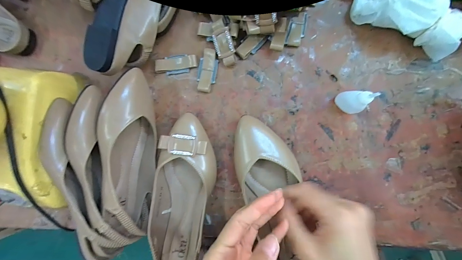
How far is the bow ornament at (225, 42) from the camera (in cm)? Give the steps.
Edge pixels: (216, 21), (231, 66)
Actual span across the line of sight ≈ 7.0 cm
Span in the image = √((231 - 216)² + (66 - 21)²) = 47 px
Focal length ≈ 200 px
Distance = focal length × actual span / span in the image = 200 × 7.0 / 47 = 29.8 cm
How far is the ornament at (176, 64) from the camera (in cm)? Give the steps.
Edge pixels: (155, 65), (197, 61)
Actual span across the line of sight ≈ 6.6 cm
Span in the image = √((197 - 155)² + (65 - 61)²) = 42 px
Distance = focal length × actual span / span in the image = 200 × 6.6 / 42 = 31.4 cm
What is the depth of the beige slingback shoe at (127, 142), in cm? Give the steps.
Edge pixels: (128, 69), (140, 236)
Actual span across the line of sight ≈ 23.6 cm
Span in the image = √((140 - 128)² + (236 - 69)²) = 167 px
Distance = focal length × actual span / span in the image = 200 × 23.6 / 167 = 28.3 cm
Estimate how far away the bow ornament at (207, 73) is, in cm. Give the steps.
Edge pixels: (210, 48), (203, 92)
Actual span across the line of sight ≈ 6.9 cm
Span in the image = √((210 - 203)² + (92 - 48)²) = 45 px
Distance = focal length × actual span / span in the image = 200 × 6.9 / 45 = 30.7 cm
